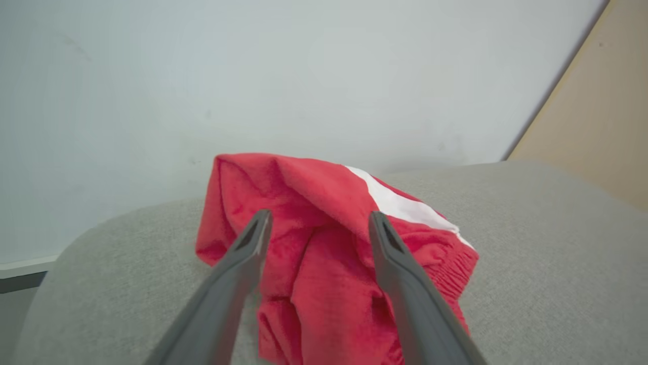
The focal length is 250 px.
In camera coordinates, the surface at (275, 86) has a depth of 42.9 centimetres.
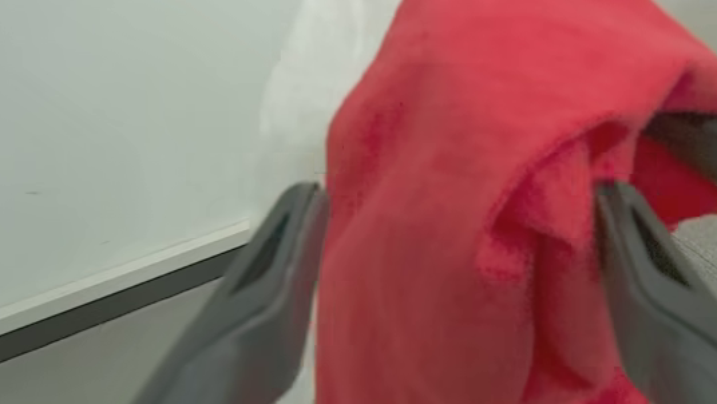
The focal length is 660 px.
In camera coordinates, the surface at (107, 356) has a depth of 79.4 centimetres.
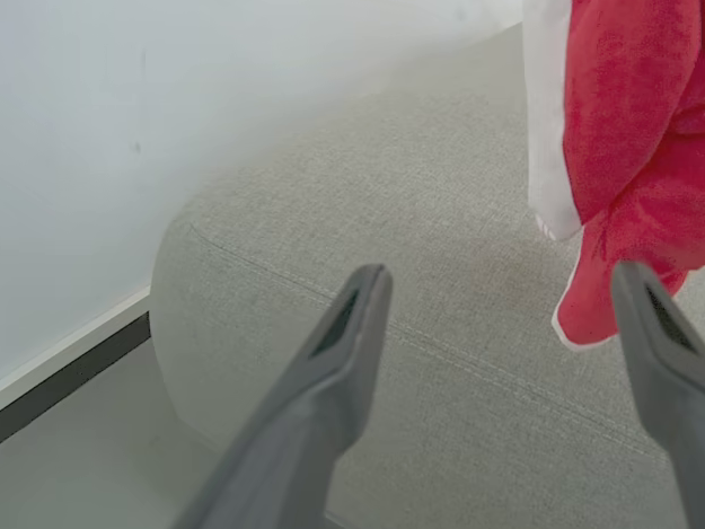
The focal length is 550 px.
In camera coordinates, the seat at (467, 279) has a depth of 37.3 centimetres.
